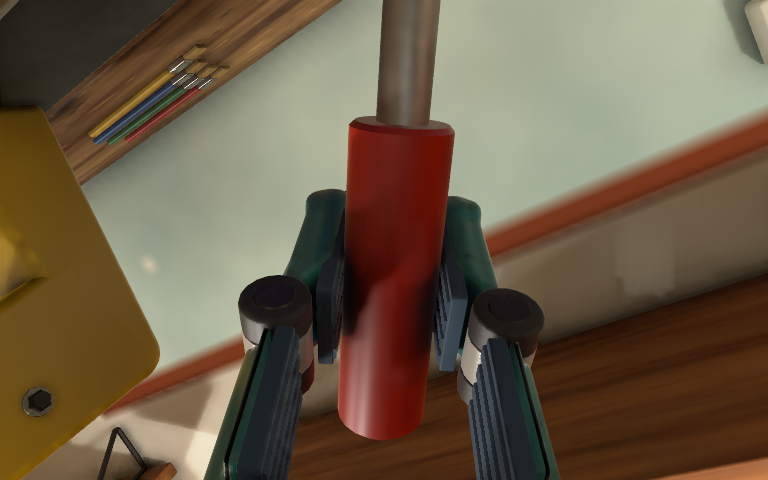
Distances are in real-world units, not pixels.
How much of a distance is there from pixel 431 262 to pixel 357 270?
0.017m

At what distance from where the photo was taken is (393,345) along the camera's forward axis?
11.8 centimetres

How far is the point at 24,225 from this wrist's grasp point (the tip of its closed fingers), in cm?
28.6

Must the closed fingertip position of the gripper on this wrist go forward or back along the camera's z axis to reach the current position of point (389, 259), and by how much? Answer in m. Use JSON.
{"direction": "back", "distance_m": 0.026}

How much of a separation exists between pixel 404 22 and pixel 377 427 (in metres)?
0.095

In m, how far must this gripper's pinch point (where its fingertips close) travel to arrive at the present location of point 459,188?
0.447

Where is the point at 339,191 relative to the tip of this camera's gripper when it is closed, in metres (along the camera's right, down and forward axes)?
(-0.014, -0.018, 0.002)

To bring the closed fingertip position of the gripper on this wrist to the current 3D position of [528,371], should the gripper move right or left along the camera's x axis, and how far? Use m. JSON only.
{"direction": "right", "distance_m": 0.027}

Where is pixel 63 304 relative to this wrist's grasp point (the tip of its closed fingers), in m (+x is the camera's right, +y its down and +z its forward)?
(-0.203, 0.036, 0.176)

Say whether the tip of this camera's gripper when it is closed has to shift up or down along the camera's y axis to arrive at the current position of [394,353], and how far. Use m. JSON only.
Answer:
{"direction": "down", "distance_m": 0.022}

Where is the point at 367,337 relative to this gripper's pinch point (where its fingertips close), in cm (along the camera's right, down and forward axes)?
(-0.6, 1.8, -1.8)

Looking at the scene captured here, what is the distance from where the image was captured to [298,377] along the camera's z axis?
10.3cm

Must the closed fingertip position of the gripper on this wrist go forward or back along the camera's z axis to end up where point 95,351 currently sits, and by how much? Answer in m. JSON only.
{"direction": "forward", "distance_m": 0.181}

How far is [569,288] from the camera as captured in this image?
0.573m

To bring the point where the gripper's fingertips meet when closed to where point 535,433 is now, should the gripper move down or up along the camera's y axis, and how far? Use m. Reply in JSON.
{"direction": "down", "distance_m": 0.026}

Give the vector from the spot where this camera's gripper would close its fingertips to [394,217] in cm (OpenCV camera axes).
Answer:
(0.0, -1.0, -2.9)

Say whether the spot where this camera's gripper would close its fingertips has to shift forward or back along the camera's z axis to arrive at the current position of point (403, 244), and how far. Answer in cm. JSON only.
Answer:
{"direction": "back", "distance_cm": 2.7}

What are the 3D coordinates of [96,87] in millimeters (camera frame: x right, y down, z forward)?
(-243, -129, 418)

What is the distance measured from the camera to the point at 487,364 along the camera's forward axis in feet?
0.307

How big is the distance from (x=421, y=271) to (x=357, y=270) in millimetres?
15
